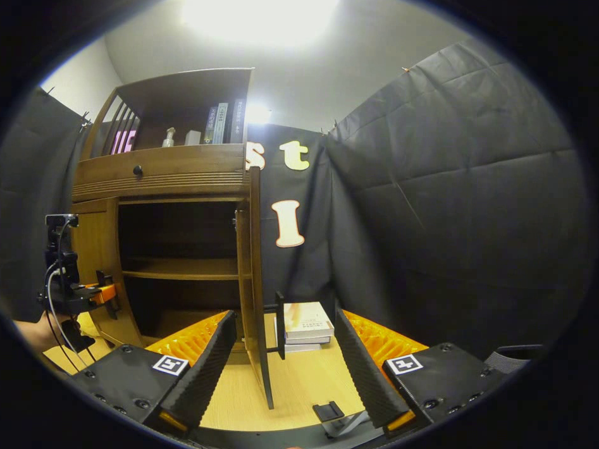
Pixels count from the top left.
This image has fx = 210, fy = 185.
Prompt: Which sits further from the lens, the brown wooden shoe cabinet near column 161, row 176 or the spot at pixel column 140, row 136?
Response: Farther: the spot at pixel column 140, row 136

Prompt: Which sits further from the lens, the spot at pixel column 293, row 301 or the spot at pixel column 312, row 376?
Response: Farther: the spot at pixel column 293, row 301

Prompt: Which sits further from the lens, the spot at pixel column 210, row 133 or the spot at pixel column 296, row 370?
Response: Farther: the spot at pixel column 210, row 133

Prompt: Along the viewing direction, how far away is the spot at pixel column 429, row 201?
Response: The spot at pixel column 429, row 201 sits about 565 millimeters away.

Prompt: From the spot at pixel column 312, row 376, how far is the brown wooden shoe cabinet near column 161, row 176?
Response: approx 767 millimeters

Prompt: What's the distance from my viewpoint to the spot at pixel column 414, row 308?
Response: It's about 614 millimeters away.

